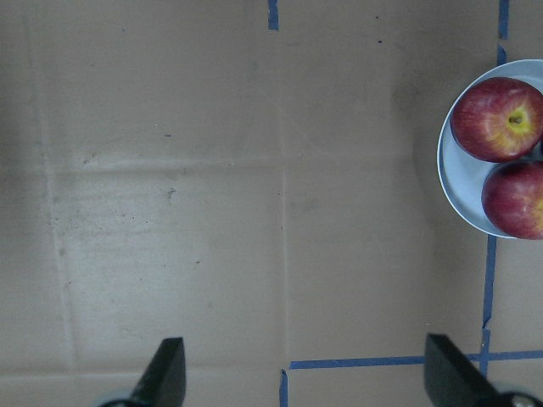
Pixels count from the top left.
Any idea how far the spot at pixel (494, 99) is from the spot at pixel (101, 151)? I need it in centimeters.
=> 38.6 cm.
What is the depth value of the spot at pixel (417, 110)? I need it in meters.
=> 0.415 m.
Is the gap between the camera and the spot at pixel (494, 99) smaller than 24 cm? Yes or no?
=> No.
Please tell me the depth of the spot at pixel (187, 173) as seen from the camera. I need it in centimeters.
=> 42.2 cm.
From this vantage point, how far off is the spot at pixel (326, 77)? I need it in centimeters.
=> 40.8 cm.
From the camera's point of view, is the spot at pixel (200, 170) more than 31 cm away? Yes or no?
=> Yes.
